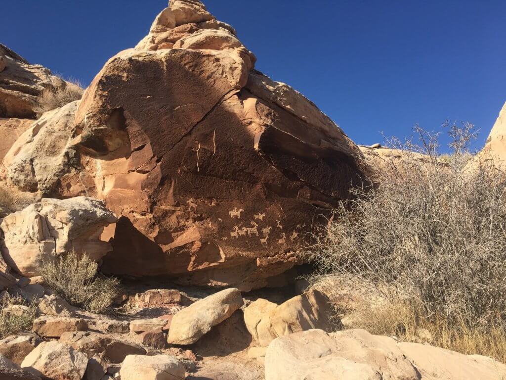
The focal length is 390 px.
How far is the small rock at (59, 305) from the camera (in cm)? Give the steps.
Endpoints: (38, 306), (74, 309)
Actual size ~ 39.2 cm
Apparent size = sqrt((74 - 38)**2 + (309 - 306)**2) = 36 px
Distance from the camera = focal length * actual size / apparent size = 390 * 39.2 / 36 = 424.7 cm
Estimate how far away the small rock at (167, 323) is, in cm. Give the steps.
Endpoints: (166, 314), (166, 331)
Actual size ~ 20.2 cm
Apparent size = 331 - 314 = 17 px
Distance from the camera = focal length * actual size / apparent size = 390 * 20.2 / 17 = 463.4 cm
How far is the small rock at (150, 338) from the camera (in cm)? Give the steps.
Endpoints: (138, 339), (166, 339)
Actual size ~ 30.3 cm
Apparent size = 166 - 138 = 28 px
Distance from the camera = focal length * actual size / apparent size = 390 * 30.3 / 28 = 422.0 cm
